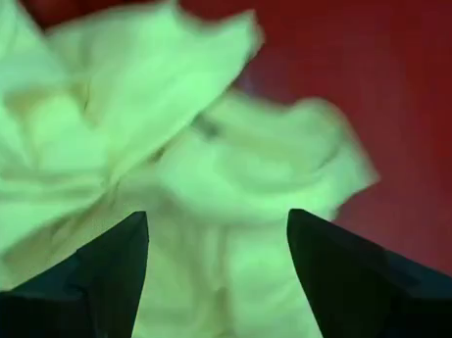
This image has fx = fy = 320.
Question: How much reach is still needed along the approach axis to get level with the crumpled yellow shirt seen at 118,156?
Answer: 132 mm in the pointing direction.

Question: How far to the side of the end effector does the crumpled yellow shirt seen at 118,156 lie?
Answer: From here, 61 mm left.

